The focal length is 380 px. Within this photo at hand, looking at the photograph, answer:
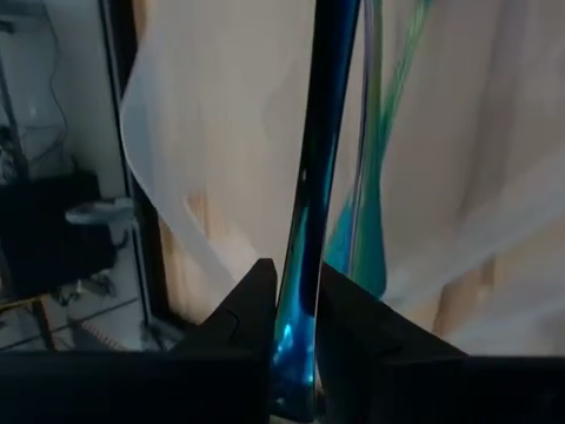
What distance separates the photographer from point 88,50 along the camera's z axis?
1.794 m

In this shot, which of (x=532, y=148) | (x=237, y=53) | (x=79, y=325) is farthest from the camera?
(x=79, y=325)

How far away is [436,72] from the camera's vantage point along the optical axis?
16.0cm

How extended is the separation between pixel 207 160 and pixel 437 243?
0.158 metres

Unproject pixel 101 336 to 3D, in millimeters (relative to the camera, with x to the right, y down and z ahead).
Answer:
(-1308, 898, 2671)

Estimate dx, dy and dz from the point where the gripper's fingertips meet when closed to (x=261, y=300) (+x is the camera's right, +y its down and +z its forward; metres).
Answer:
(-0.009, -0.002, -0.032)

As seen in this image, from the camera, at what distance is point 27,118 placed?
7.425ft

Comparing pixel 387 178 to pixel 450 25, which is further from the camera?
pixel 387 178

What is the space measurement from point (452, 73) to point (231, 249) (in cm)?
17.5

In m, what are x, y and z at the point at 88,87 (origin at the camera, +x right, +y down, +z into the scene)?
(-0.982, -0.629, 1.880)

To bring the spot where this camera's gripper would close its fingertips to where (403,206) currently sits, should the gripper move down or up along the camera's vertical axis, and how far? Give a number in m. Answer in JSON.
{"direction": "up", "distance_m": 0.023}

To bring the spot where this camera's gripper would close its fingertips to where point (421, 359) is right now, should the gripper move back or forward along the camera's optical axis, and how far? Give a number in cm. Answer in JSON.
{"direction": "back", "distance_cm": 5.3}

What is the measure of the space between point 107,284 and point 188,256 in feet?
7.679

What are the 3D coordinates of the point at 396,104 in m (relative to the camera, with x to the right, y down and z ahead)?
(0.051, -0.048, 0.174)

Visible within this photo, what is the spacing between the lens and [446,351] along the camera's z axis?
61 mm

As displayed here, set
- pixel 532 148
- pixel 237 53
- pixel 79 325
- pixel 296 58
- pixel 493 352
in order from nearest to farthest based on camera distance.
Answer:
1. pixel 532 148
2. pixel 493 352
3. pixel 296 58
4. pixel 237 53
5. pixel 79 325

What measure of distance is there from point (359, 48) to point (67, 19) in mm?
2199

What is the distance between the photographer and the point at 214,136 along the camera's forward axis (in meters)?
0.252

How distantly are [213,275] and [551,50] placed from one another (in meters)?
0.238

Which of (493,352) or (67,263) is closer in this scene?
(493,352)

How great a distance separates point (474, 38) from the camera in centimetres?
14.9

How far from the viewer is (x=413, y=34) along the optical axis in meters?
0.162

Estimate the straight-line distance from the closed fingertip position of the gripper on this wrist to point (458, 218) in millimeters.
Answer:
95

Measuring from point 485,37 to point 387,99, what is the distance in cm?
4.3

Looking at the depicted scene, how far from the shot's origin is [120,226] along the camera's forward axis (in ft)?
1.008

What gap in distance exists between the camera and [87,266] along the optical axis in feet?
6.628

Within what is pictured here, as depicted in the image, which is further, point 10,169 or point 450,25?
point 10,169
